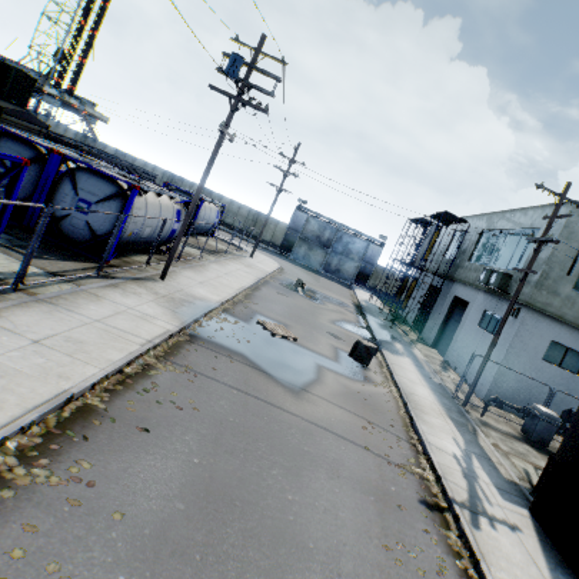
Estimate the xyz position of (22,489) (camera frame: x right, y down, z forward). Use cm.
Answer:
(-321, 242, 609)

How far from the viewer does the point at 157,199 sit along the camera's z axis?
19.9m

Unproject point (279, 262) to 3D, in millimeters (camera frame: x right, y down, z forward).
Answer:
(-751, -2730, 45338)

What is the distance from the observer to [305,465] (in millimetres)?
9264

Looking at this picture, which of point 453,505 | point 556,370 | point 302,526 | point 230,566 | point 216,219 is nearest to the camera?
point 230,566

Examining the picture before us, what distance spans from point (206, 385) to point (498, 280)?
54.3 feet

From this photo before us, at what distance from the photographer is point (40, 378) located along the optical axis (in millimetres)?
8258

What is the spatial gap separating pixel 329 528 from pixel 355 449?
3.37 metres

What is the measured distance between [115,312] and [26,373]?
4578 mm

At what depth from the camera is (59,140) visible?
89.7 ft

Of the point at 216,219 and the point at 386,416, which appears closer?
the point at 386,416

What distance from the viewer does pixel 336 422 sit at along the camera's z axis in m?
12.0

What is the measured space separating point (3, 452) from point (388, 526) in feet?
20.2

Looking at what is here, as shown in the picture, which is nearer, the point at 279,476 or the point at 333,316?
the point at 279,476

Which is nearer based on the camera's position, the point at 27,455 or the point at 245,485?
the point at 27,455

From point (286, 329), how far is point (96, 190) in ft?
28.4

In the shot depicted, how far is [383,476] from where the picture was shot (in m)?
10.1

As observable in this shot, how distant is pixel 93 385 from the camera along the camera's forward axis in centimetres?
883

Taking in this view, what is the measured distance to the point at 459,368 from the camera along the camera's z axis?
80.4ft

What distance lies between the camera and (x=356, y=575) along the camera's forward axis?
6789 mm

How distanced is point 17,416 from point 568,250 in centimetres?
2057

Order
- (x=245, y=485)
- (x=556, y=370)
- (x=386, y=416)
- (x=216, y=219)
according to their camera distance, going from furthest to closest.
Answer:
(x=216, y=219)
(x=556, y=370)
(x=386, y=416)
(x=245, y=485)

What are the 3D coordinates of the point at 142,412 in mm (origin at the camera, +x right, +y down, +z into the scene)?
(-2635, 2236, 8844)
